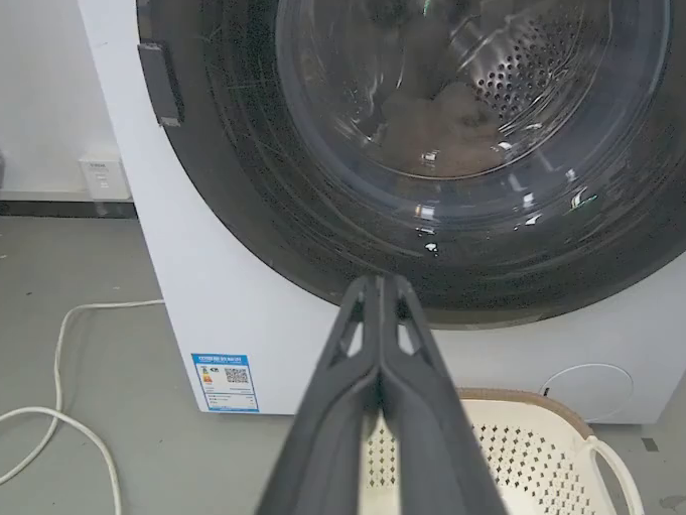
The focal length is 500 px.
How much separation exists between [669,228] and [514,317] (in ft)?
0.520

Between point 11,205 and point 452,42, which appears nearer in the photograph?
point 452,42

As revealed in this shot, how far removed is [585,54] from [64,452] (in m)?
0.770

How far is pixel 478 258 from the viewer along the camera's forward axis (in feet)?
1.483

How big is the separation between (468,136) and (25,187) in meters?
1.099

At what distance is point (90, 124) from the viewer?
1.062 meters

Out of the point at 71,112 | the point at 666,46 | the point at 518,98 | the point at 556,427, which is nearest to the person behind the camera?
the point at 666,46

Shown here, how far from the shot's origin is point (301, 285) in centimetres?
48.9

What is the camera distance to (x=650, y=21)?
35.9cm

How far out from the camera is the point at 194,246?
517 mm

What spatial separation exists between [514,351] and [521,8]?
1.175 ft

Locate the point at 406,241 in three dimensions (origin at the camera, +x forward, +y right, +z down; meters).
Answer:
(0.466, 0.061, -0.015)

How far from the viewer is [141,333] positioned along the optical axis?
85.9cm

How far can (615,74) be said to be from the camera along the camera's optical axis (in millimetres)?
399

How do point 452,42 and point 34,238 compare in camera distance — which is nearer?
point 452,42

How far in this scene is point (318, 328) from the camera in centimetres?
56.4

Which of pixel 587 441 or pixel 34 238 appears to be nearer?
pixel 587 441

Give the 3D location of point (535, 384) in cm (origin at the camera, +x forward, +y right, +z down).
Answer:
(58.4, 23.5, 15.6)

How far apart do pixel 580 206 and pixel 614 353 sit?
223 mm

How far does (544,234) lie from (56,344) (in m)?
0.793

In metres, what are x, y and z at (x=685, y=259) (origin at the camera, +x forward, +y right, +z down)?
(0.461, 0.342, 0.002)

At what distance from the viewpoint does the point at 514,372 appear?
575 millimetres

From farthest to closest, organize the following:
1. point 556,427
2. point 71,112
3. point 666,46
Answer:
point 71,112 → point 556,427 → point 666,46
